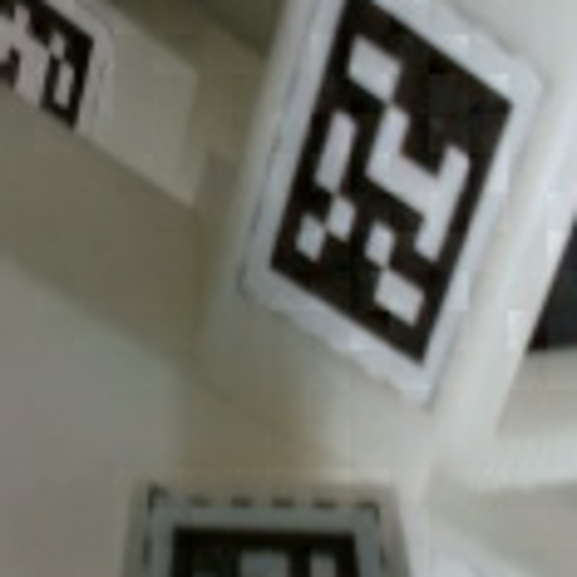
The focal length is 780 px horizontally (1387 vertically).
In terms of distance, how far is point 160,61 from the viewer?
157 mm

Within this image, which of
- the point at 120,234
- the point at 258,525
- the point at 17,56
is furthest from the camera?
the point at 17,56

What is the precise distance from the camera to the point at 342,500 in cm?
8.3

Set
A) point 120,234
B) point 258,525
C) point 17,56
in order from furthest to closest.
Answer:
1. point 17,56
2. point 120,234
3. point 258,525

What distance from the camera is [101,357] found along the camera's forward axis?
0.298 feet

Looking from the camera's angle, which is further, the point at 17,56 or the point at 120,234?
the point at 17,56

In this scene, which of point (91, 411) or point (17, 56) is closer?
point (91, 411)

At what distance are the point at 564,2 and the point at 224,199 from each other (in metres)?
0.048

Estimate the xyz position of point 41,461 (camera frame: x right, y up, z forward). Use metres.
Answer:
(-0.030, -0.012, 0.093)

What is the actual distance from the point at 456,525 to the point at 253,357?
0.100 ft

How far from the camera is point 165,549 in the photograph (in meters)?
0.075

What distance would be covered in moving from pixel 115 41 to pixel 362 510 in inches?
3.71

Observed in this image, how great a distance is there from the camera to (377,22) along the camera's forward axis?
8.5 centimetres

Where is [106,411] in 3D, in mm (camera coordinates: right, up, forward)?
(-22, -8, 92)

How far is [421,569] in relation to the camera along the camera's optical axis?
10.4cm

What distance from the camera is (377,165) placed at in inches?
3.53

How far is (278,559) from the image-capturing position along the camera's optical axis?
77mm

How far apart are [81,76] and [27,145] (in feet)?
0.184

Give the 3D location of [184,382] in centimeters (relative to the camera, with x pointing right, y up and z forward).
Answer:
(-1.2, -0.6, 9.3)

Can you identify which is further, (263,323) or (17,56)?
(17,56)

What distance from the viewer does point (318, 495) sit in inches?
3.40

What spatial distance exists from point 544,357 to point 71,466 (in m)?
0.068
